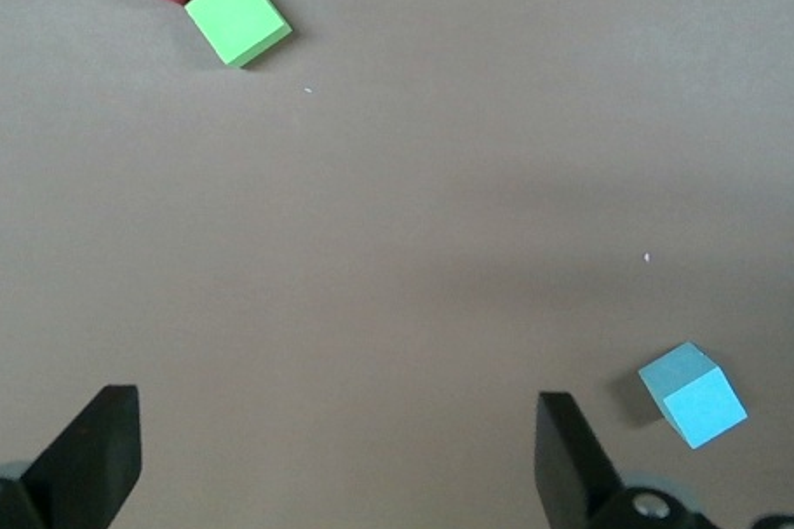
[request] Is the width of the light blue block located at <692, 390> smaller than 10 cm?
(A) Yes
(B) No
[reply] (A)
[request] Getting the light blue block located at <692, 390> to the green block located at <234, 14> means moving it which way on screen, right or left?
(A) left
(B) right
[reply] (A)
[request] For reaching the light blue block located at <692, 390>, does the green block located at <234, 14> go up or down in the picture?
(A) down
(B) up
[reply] (A)
